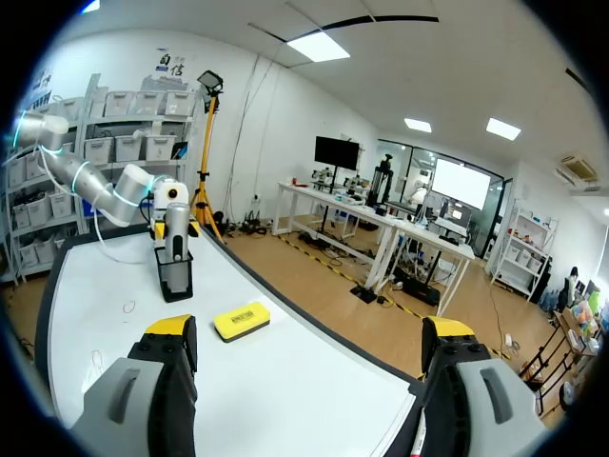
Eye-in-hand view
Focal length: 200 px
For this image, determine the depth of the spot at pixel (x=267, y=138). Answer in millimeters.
2750mm
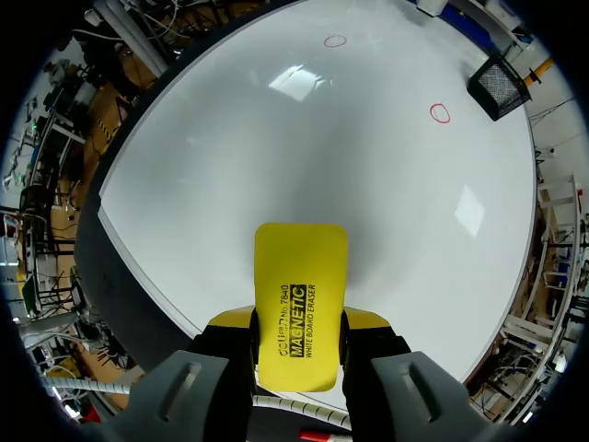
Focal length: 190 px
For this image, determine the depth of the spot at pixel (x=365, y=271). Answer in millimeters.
147mm
